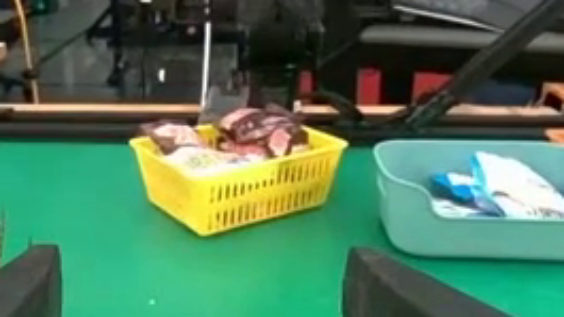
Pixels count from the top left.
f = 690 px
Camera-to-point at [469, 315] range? About 87 millimeters from the camera.
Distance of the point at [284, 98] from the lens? I'd estimate 753 millimeters.
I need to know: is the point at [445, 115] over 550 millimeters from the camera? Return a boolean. true
